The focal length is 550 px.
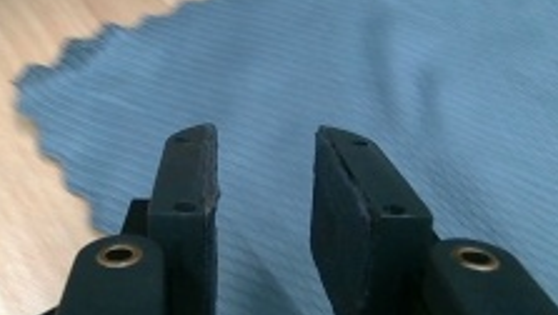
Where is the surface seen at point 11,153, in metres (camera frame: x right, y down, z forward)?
(-0.074, -0.001, 0.143)

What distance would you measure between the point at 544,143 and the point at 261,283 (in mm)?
85

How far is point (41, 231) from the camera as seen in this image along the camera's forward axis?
0.430ft

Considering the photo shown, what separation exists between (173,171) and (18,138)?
0.276ft

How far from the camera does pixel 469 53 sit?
0.170m

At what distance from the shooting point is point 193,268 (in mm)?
75

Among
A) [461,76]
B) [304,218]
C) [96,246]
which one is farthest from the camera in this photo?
[461,76]

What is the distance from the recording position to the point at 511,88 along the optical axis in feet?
0.532

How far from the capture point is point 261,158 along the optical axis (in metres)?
0.146

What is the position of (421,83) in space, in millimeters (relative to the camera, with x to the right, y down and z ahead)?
(41, -21, 162)

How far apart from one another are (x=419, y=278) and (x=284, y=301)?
0.176 ft

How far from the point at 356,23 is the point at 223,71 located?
1.80 inches

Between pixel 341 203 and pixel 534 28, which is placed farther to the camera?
pixel 534 28

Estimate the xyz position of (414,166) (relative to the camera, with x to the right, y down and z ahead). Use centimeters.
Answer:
(3.5, 0.2, 14.6)

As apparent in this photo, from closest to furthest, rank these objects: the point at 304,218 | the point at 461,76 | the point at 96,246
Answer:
the point at 96,246 → the point at 304,218 → the point at 461,76

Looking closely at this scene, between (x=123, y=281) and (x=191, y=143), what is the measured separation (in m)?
0.034

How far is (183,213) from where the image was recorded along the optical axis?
0.240 feet

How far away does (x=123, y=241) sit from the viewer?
0.234 feet

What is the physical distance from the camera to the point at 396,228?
7.6cm

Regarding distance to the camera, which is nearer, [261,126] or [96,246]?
[96,246]

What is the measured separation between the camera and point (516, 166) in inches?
5.80

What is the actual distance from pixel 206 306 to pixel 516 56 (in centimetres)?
13.3

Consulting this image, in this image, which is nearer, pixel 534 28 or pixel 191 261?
pixel 191 261
